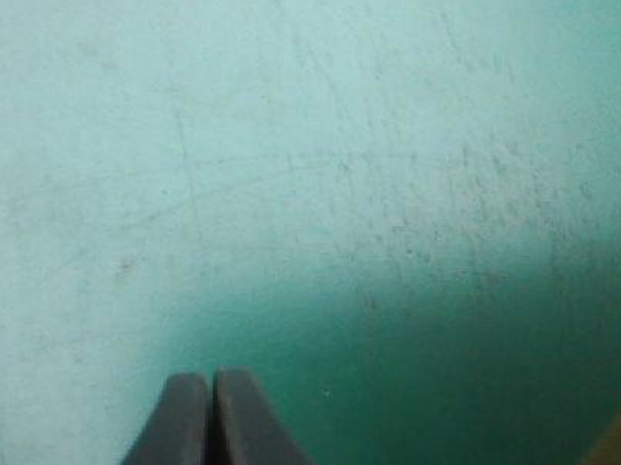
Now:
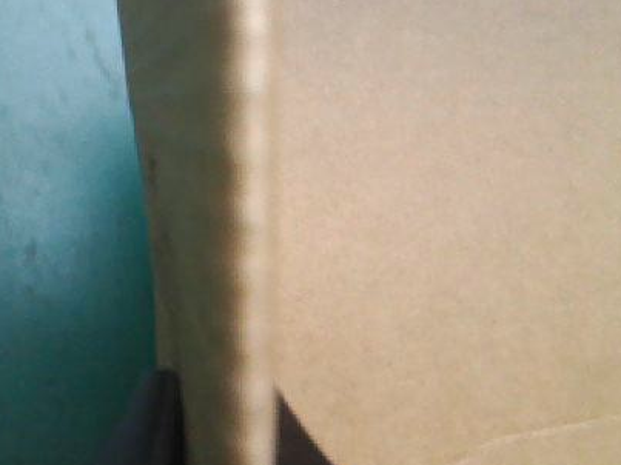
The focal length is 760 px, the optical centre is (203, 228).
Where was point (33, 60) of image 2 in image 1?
[425, 35]
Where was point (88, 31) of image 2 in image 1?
[457, 26]
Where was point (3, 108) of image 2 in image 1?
[409, 61]
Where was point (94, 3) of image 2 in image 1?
[459, 9]
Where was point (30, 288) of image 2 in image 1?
[429, 191]
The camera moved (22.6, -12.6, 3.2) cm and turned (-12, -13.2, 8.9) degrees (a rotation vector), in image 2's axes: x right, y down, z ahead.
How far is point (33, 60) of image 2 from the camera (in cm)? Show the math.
Same point in image 1: (425, 35)
Lens distortion: small
Corrected for the turn = (425, 35) rotated by (12, 13.2, -8.9) degrees = (609, -233)
Parallax in x = 609 − 33 = 576 px
Pixels from centre = 609 − 203 = 406 px
Depth = (focal length × move right − pixels from centre × move ahead) / parallax = (760 × 22.6 − 406 × 3.2) / 576 = (17176 − 1299.2) / 576 = 15876.8 / 576 = 27.6 cm
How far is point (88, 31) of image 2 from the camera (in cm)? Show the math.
Same point in image 1: (457, 26)
Lens distortion: small
Corrected for the turn = (457, 26) rotated by (12, 13.2, -8.9) degrees = (651, -256)
Parallax in x = 651 − 88 = 563 px
Pixels from centre = 651 − 203 = 448 px
Depth = (focal length × move right − pixels from centre × move ahead) / parallax = (760 × 22.6 − 448 × 3.2) / 563 = (17176 − 1433.6) / 563 = 15742.4 / 563 = 28.0 cm
